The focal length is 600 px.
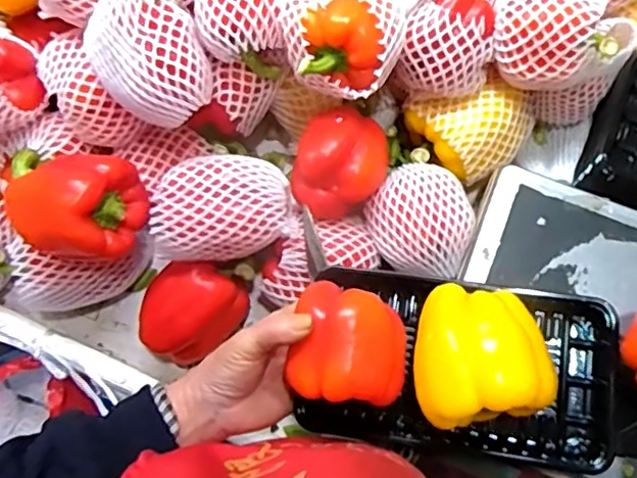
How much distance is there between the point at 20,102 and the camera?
21.30 inches

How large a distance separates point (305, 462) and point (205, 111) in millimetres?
328

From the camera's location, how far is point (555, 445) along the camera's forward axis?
0.453 meters

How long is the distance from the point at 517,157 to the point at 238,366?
13.93 inches

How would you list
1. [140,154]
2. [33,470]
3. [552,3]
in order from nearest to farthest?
1. [33,470]
2. [552,3]
3. [140,154]

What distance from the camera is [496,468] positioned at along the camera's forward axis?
503mm

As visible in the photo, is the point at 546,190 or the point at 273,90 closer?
the point at 546,190

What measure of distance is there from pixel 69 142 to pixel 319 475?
0.388m

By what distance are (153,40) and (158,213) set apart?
0.458ft

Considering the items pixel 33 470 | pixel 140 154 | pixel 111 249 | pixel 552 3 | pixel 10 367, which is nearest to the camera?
pixel 33 470

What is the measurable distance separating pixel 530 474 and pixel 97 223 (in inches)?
16.41

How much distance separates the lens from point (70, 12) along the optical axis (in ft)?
1.678

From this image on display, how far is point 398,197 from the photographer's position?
52.6cm

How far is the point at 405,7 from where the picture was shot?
0.489 meters

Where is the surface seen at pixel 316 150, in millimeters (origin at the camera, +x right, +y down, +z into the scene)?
(0, -76, 506)

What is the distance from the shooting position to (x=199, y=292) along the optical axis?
0.538 metres

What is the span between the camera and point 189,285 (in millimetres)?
538

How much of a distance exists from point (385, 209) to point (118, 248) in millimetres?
231

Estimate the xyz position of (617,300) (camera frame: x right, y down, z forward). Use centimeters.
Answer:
(25.3, 5.2, 48.5)

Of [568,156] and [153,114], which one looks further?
[568,156]

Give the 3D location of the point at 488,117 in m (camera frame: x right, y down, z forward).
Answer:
(0.158, -0.112, 0.534)

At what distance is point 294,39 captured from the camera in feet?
1.572

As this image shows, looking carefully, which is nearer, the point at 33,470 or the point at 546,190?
the point at 33,470
